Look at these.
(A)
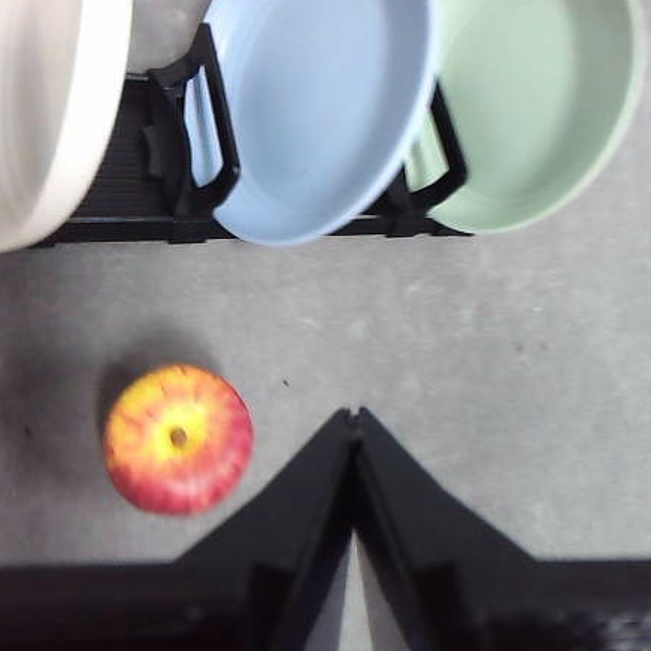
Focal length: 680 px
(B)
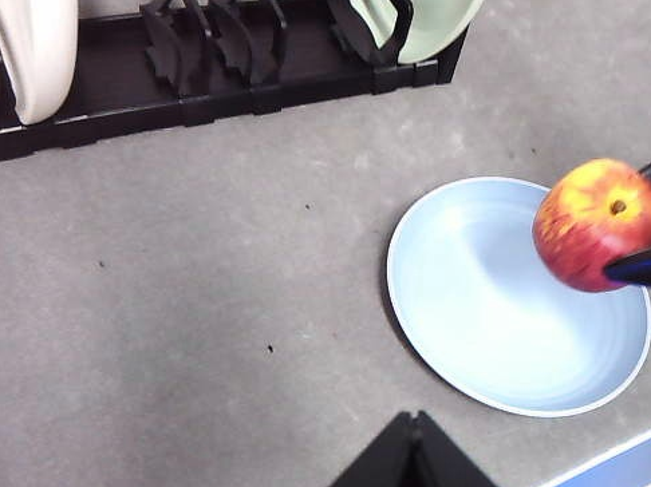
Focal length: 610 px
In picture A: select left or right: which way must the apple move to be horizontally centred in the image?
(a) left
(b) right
(b) right
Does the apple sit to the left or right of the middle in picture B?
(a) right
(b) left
(a) right
